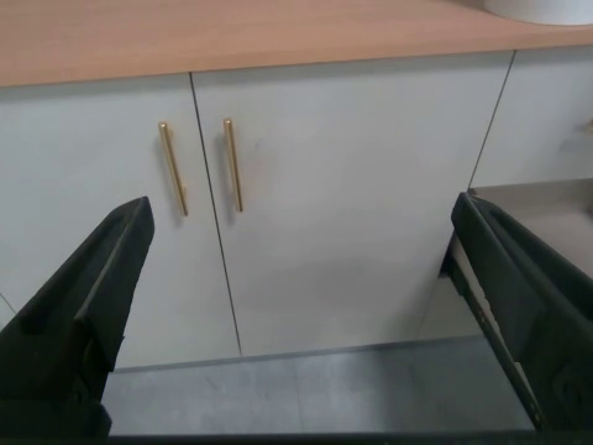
### Taking depth into account, what's the distance between the surface at (329, 32) and the cabinet doors at pixel (351, 223) in m?
0.290

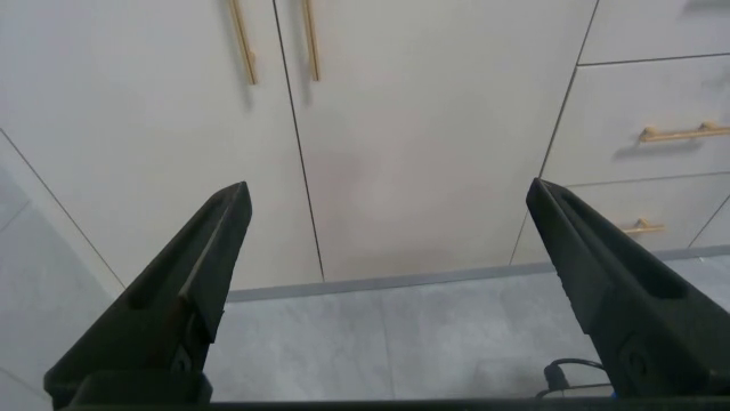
### Taking depth into account, what's the distance between the double cabinet doors at pixel (422, 137) and the surface at (727, 275) in m?
0.902

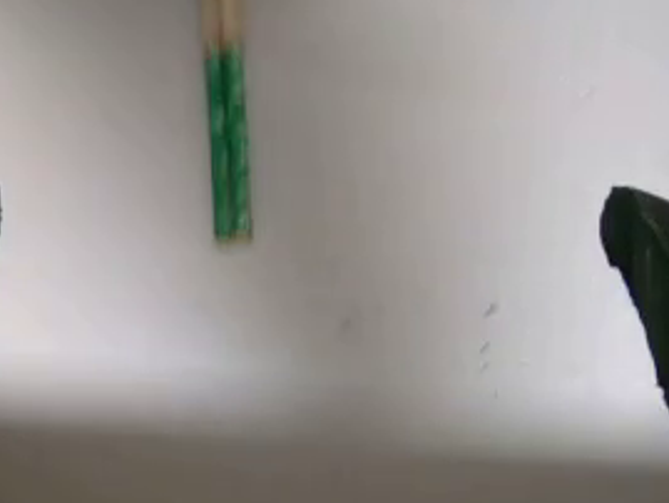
### Taking depth into account, what's the distance between the surface at (314, 312) and the chopsticks at pixel (220, 56) in m?
0.105

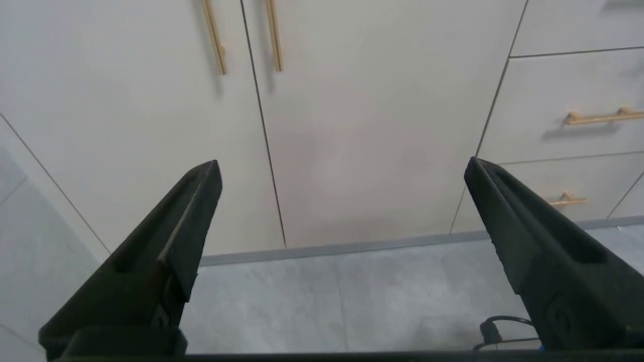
### Taking depth into account, what's the distance between the surface at (399, 245) and the cabinet doors at pixel (363, 111) in m?
0.460

